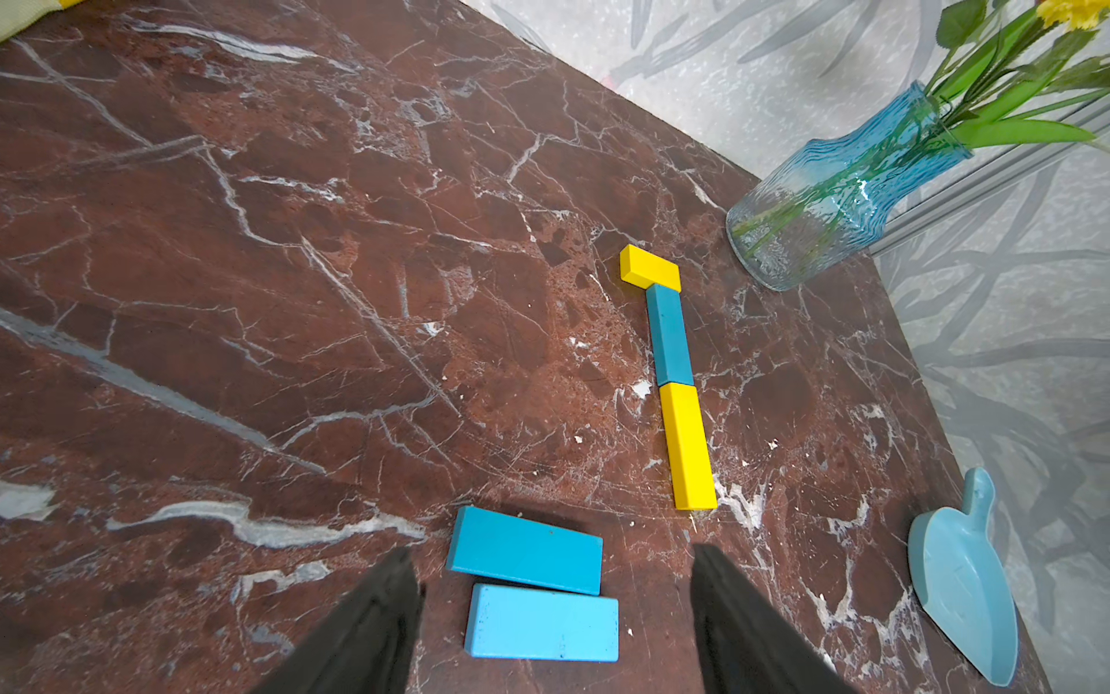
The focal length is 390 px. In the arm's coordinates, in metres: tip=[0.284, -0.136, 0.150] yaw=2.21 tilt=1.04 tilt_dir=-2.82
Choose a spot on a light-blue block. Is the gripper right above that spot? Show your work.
Light-blue block: at (506, 547)
Spot straight below the gripper: (426, 566)
Gap right in the image ~ 0.039 m
Gap up in the image ~ 0.009 m
Image right, in the arm's axes = (cos(yaw), sin(yaw)) = (cos(2.21), sin(2.21)) = (-0.597, 0.803)
Image up, in the arm's axes = (-sin(yaw), cos(yaw)) = (-0.803, -0.597)
Move = gap right * image right + gap up * image up = 0.039 * (-0.597, 0.803) + 0.009 * (-0.803, -0.597) = (-0.031, 0.026) m
Target = tip + move = (0.284, -0.136) + (-0.031, 0.026) = (0.253, -0.110) m
Length of the move = sqrt((-0.031)**2 + 0.026**2) = 0.040 m
Lined up (within 0.02 m)? 0.040 >= 0.02, so no
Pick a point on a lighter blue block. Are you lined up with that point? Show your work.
Lighter blue block: at (665, 305)
Spot straight below the gripper: (426, 566)
Gap right in the image ~ 0.181 m
Gap up in the image ~ 0.196 m
Image right, in the arm's axes = (cos(yaw), sin(yaw)) = (cos(2.21), sin(2.21)) = (-0.597, 0.803)
Image up, in the arm's axes = (-sin(yaw), cos(yaw)) = (-0.803, -0.597)
Move = gap right * image right + gap up * image up = 0.181 * (-0.597, 0.803) + 0.196 * (-0.803, -0.597) = (-0.265, 0.028) m
Target = tip + move = (0.284, -0.136) + (-0.265, 0.028) = (0.019, -0.108) m
Length of the move = sqrt((-0.265)**2 + 0.028**2) = 0.266 m
Lined up (within 0.02 m)? 0.266 >= 0.02, so no
